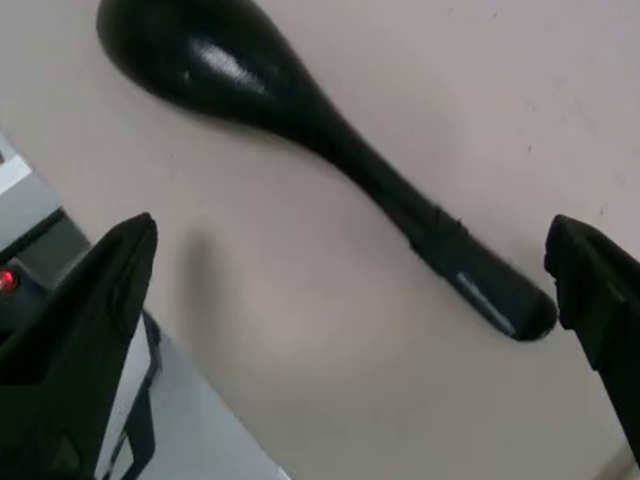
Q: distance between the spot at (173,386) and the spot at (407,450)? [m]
0.72 m
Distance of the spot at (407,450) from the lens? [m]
0.17 m
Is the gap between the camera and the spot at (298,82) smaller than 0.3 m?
Yes
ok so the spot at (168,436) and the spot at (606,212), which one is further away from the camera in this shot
The spot at (168,436)
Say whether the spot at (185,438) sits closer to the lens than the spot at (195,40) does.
No
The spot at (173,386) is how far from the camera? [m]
0.81 m
